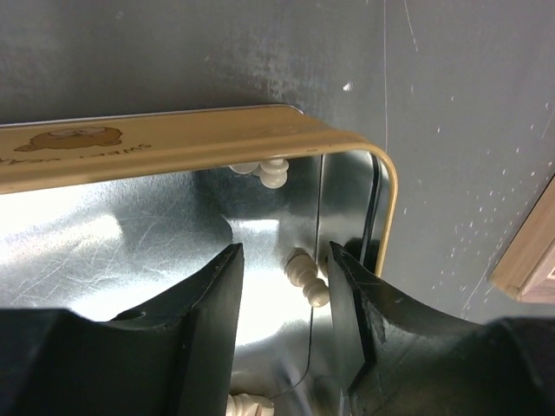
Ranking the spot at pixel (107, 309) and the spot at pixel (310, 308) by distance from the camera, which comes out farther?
the spot at pixel (310, 308)

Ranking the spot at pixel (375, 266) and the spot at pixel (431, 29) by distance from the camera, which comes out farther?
the spot at pixel (431, 29)

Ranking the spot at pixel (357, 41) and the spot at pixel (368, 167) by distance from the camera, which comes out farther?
the spot at pixel (357, 41)

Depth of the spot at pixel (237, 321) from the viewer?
131 mm

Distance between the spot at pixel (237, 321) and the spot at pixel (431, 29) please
153 mm

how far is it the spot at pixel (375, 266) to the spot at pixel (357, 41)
93 mm

